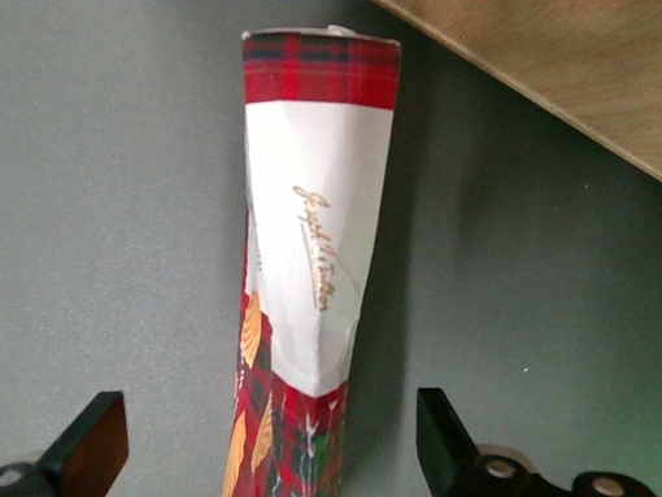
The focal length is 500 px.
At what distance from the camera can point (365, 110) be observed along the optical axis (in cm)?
12.5

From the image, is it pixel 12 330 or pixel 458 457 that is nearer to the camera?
pixel 458 457

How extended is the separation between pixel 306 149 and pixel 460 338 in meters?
0.156

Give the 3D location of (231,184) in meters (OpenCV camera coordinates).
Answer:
(-0.045, -0.029, 0.226)

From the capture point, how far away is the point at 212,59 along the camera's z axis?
0.713 feet

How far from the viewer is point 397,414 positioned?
249 mm

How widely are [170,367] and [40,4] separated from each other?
17.2cm

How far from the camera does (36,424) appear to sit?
234 mm

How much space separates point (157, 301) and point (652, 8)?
0.208 m

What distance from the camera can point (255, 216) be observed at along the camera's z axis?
0.135 metres

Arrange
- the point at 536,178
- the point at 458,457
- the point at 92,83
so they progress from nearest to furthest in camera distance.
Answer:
the point at 458,457 → the point at 92,83 → the point at 536,178

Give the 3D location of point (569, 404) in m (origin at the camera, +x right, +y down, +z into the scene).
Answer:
(0.117, 0.076, 0.255)

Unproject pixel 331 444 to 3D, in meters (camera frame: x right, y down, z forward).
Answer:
(0.000, 0.050, 0.131)

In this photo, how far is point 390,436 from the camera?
0.250 m

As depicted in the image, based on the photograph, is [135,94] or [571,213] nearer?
[135,94]

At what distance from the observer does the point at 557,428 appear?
0.841 feet

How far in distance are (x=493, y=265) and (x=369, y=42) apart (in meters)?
0.146

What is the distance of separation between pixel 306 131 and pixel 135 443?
0.191 metres

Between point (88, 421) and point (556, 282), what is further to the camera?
point (556, 282)

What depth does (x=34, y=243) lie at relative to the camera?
222 mm

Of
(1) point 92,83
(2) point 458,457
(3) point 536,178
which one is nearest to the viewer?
(2) point 458,457

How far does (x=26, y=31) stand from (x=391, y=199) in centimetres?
17.7

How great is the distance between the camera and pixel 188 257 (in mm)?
229
